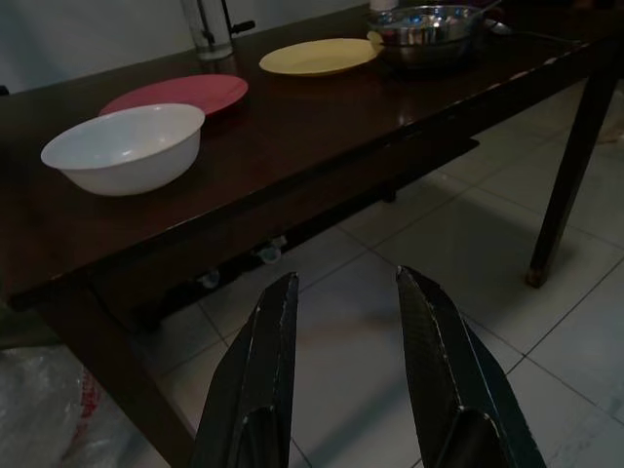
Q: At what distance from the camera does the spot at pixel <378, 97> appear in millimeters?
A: Approximately 498 mm.
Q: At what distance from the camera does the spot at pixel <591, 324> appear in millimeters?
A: Approximately 963 mm.
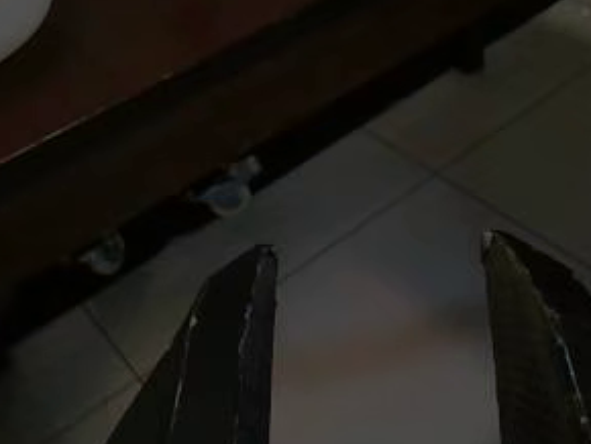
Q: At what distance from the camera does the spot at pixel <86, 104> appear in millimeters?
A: Approximately 338 mm.
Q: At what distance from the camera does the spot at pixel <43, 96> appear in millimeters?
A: Approximately 348 mm.
